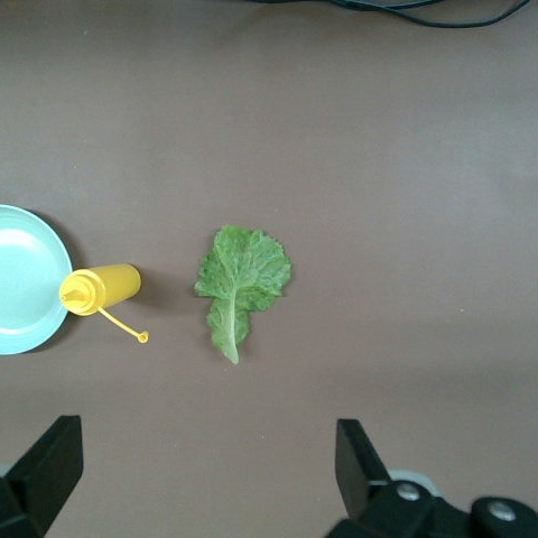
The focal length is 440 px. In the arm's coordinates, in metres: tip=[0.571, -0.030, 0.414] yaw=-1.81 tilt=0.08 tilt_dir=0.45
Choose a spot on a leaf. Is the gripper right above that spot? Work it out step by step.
Leaf: pixel (244, 271)
Where the gripper would land: (247, 301)
Gap right in the image ≈ -0.002 m
Gap up in the image ≈ 0.039 m
Image right, in the arm's axes = (cos(yaw), sin(yaw)) = (cos(-1.81), sin(-1.81)) = (-0.237, -0.972)
Image up, in the arm's axes = (-sin(yaw), cos(yaw)) = (0.972, -0.237)
Move = gap right · image right + gap up · image up = -0.002 · (-0.237, -0.972) + 0.039 · (0.972, -0.237) = (0.038, -0.007) m
Goal = tip + move = (0.571, -0.030) + (0.038, -0.007) = (0.609, -0.037) m
Distance to move = √(0.038² + (-0.007)²) = 0.039 m
Lined up (within 0.02 m)? 0.039 ≥ 0.02, so no
